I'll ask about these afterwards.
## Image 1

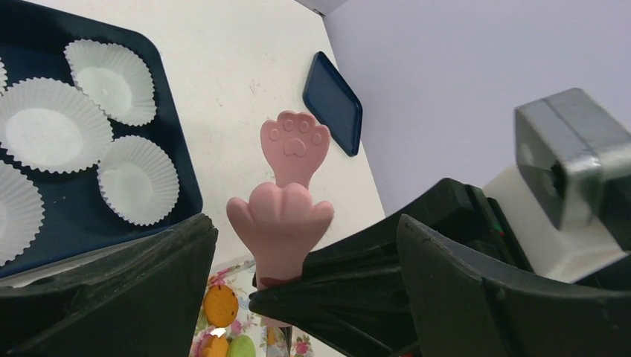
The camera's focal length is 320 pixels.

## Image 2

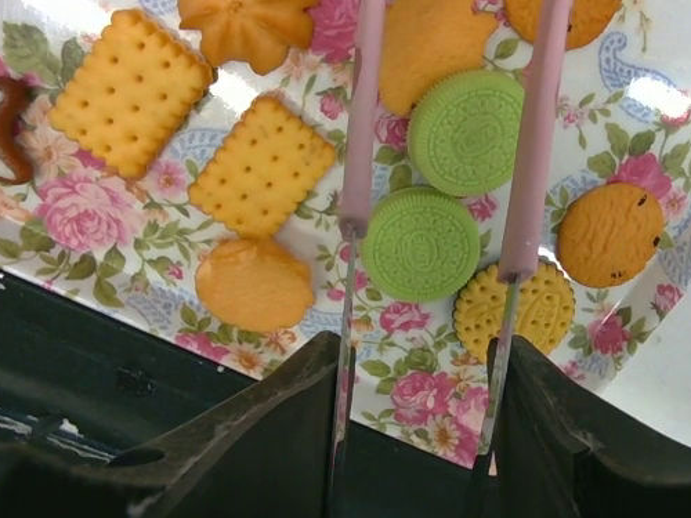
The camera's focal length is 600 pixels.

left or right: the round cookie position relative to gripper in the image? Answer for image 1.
Left.
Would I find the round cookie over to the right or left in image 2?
Right.
